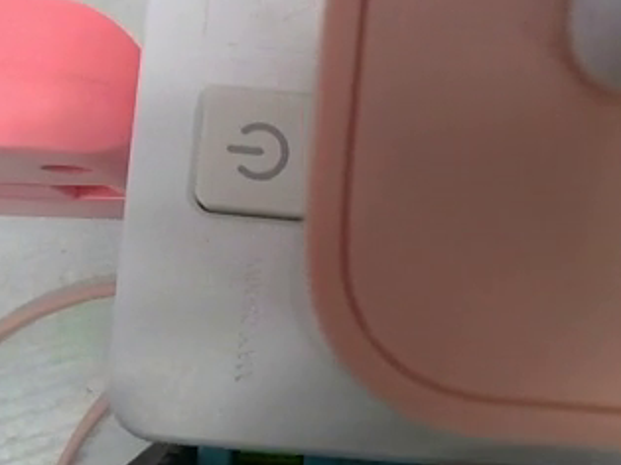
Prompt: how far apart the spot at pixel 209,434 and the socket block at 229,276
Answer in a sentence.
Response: The Euclidean distance from the spot at pixel 209,434 to the socket block at 229,276 measures 1.7 centimetres.

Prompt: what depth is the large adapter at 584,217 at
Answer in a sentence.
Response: The large adapter at 584,217 has a depth from the camera of 5.6 centimetres.

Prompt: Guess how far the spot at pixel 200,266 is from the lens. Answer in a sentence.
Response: Seen from the camera, the spot at pixel 200,266 lies at a depth of 8.1 centimetres.

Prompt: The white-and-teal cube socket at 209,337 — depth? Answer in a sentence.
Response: Seen from the camera, the white-and-teal cube socket at 209,337 lies at a depth of 8.1 centimetres.

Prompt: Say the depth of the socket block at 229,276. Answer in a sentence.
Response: The scene depth at the socket block at 229,276 is 8.1 centimetres.

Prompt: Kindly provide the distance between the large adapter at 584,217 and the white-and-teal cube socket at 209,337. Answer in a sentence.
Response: The straight-line distance between the large adapter at 584,217 and the white-and-teal cube socket at 209,337 is 4.1 centimetres.

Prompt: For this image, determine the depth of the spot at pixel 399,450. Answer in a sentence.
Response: From where the picture was taken, the spot at pixel 399,450 is about 8.1 centimetres away.

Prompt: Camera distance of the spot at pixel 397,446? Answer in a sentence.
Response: The camera is separated from the spot at pixel 397,446 by 8.1 centimetres.

